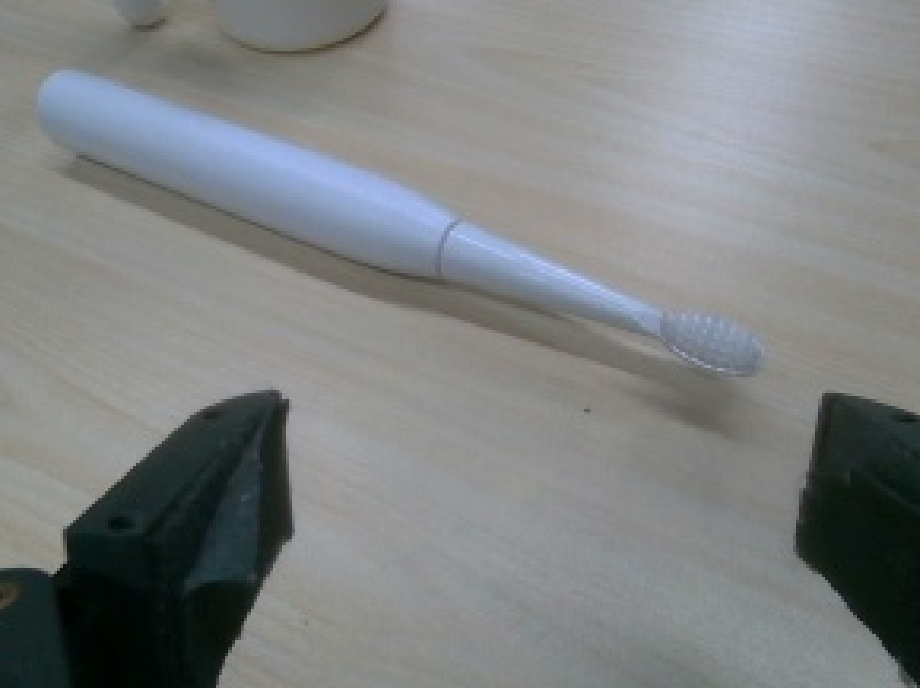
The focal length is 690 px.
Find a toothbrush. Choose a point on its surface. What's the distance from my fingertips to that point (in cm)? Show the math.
Where the fingertips would meet: at (535, 420), depth ~ 11.2 cm
Toothbrush: at (315, 198), depth ~ 18.4 cm
Forward = object depth - fingertip depth = 18.4 - 11.2 = 7.2 cm
Right of the fingertips ~ -5.3 cm
Down from the fingertips ~ -5.5 cm
Straight-line distance = sqrt(forward**2 + right**2 + down**2) = sqrt(7.2**2 + (-5.3)**2 + (-5.5)**2) = 10.5 cm
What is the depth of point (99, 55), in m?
0.271
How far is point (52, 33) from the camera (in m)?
0.282
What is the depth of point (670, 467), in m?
0.156
